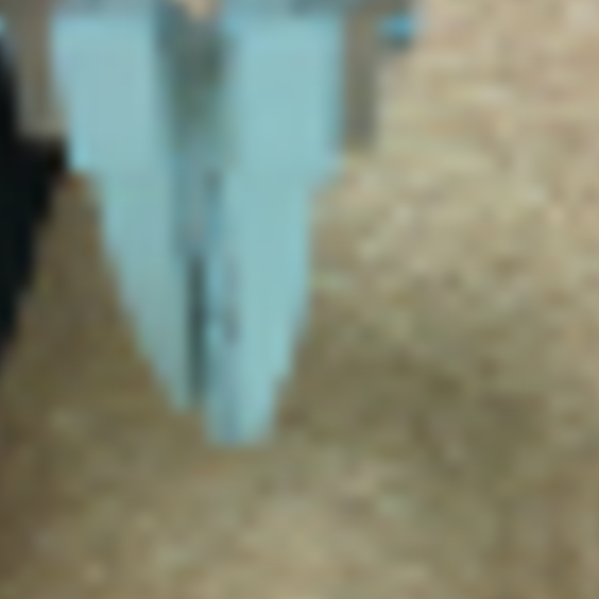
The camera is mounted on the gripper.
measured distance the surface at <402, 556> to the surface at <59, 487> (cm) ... 6
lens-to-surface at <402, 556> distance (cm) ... 30
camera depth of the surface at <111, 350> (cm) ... 33
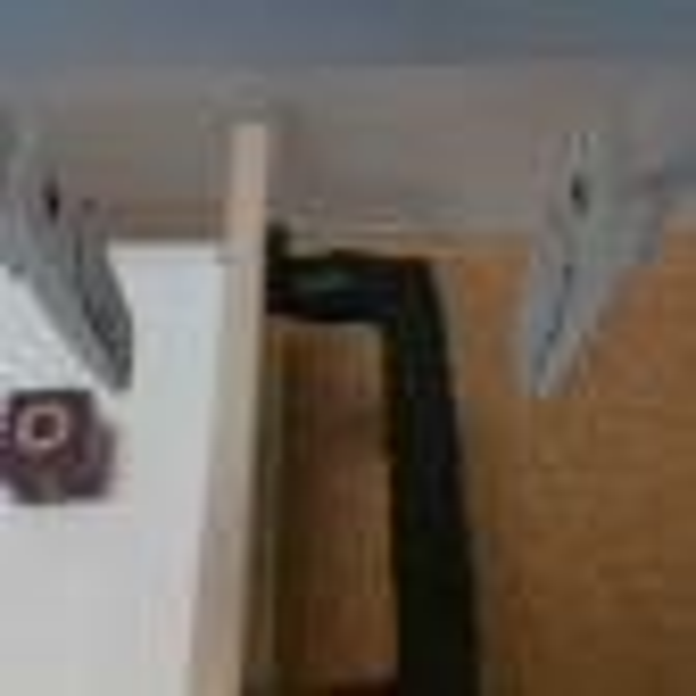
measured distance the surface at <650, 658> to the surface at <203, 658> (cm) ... 28
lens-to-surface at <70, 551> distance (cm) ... 35
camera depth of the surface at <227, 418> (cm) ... 32
